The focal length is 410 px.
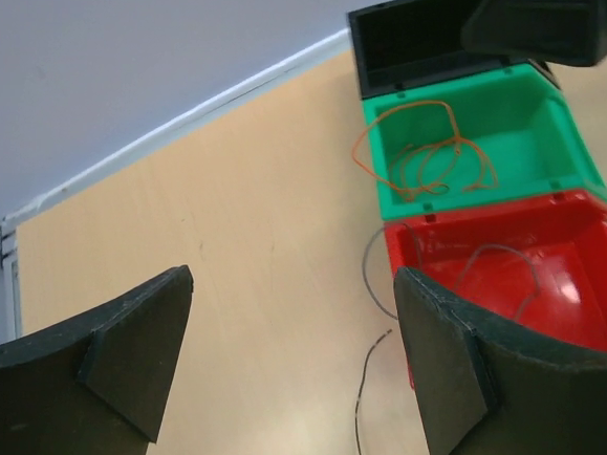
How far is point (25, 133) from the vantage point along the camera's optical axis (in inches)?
18.13

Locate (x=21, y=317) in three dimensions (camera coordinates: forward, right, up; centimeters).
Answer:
(45.2, -31.2, -9.9)

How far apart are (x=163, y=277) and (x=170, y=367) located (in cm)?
2.8

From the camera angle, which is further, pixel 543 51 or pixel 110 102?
pixel 110 102

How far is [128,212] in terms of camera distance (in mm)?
471

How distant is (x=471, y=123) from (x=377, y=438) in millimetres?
285

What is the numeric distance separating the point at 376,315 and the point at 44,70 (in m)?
0.41

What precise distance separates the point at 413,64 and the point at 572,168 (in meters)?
0.21

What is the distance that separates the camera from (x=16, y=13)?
0.37m

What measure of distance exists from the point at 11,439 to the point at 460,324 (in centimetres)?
8.5

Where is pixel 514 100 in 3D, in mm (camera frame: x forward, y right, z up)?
(355, 185, 112)

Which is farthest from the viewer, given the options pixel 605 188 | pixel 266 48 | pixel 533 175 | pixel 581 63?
pixel 266 48

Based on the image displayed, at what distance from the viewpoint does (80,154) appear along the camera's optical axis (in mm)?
510

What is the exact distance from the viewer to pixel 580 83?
0.40m

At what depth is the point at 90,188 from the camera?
50.3 centimetres

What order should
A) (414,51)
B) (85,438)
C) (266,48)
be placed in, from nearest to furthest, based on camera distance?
1. (85,438)
2. (414,51)
3. (266,48)

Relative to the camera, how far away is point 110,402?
0.09 m

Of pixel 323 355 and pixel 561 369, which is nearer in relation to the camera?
pixel 561 369

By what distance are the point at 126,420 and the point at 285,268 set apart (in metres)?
0.30

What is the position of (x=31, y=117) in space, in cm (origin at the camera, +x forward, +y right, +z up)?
(44.9, -29.8, 12.0)

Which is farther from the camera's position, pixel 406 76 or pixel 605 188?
pixel 406 76

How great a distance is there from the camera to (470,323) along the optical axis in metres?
0.09

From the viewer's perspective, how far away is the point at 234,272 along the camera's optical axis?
0.41 meters
